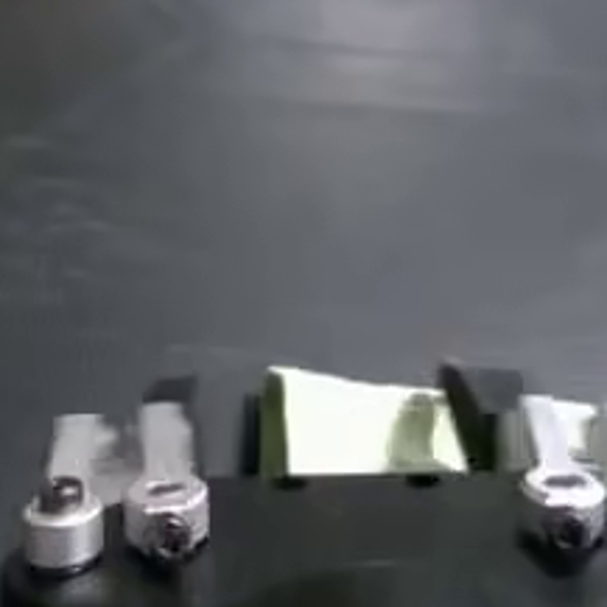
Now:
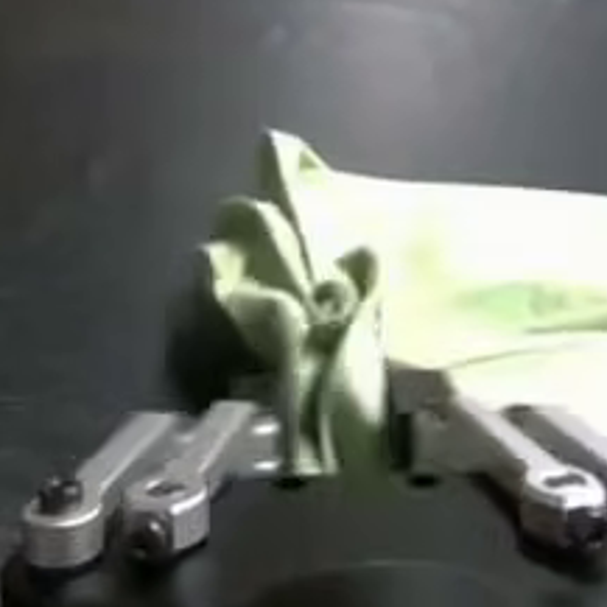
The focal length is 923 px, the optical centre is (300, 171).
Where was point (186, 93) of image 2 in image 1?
[226, 385]
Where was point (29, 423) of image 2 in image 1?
out of view
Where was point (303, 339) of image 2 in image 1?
out of view
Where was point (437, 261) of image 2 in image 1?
out of view
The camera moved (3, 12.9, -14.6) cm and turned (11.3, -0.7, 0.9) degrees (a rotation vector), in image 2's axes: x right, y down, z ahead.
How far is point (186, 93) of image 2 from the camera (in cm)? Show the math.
Match in image 1: (226, 385)
Lens distortion: small
Without the rotation = (226, 385) rotated by (-11.3, 0.7, -0.9) degrees = (238, 590)
Parallax in y = 590 - 93 = 497 px
Pixels from centre = 590 - 171 = 419 px
Depth = (focal length × move down - pixels from centre × move ahead) / parallax = (923 × 12.9 - 419 × (-14.6)) / 497 = (11906.7 - (-6117.4)) / 497 = 18024.1 / 497 = 36.3 cm
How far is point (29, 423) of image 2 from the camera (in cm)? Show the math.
Match in image 1: out of view, so can't triangulate
Estimated depth ≈ 21.0 cm
